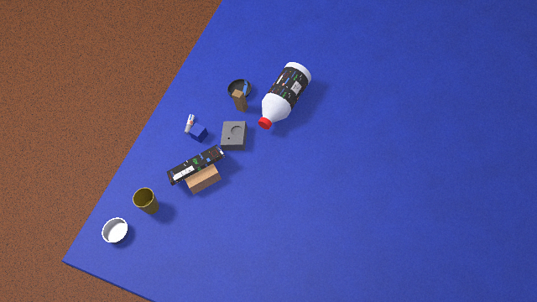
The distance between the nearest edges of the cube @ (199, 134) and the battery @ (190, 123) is 0.8 cm.
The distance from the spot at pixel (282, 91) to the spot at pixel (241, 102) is 10.4 cm.
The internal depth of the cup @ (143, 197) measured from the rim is 4.9 cm.
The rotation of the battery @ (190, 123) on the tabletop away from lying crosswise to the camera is 79 degrees.
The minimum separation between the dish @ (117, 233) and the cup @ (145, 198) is 4.1 cm.
